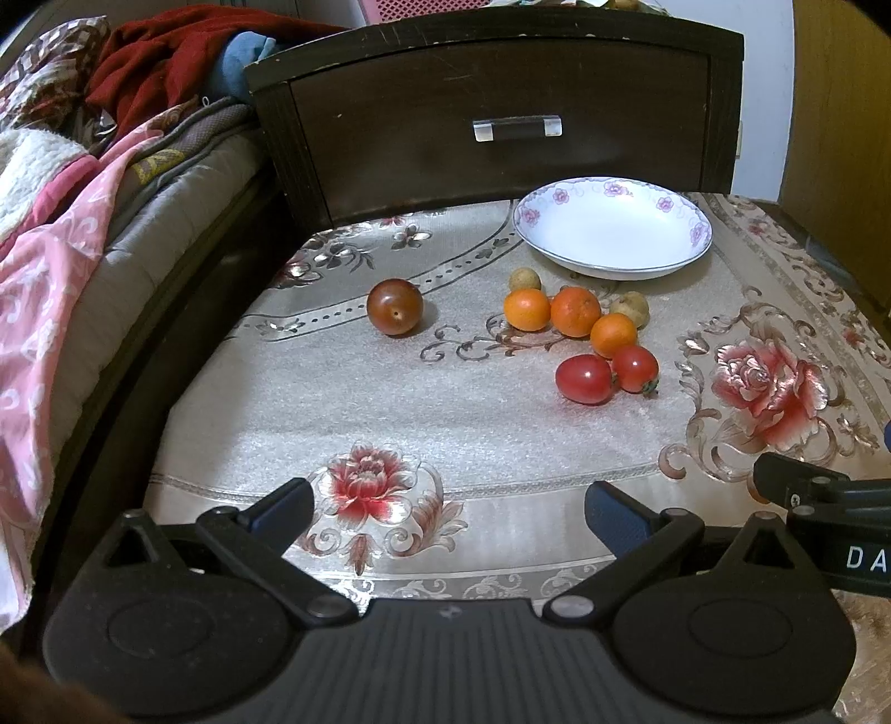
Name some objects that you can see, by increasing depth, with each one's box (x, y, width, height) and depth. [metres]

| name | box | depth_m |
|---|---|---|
| bed mattress | [50, 130, 217, 333] | 0.226 |
| red cherry tomato | [613, 345, 46, 49] | 0.229 |
| red cherry tomato | [555, 354, 59, 50] | 0.231 |
| small orange fruit | [590, 313, 48, 46] | 0.248 |
| small orange fruit | [551, 287, 51, 50] | 0.264 |
| small yellow-brown fruit | [610, 291, 40, 38] | 0.265 |
| small orange fruit | [503, 288, 47, 44] | 0.280 |
| dark brown tomato | [366, 278, 58, 58] | 0.289 |
| small yellow-brown fruit | [508, 267, 34, 25] | 0.304 |
| white floral plate | [513, 177, 199, 103] | 0.359 |

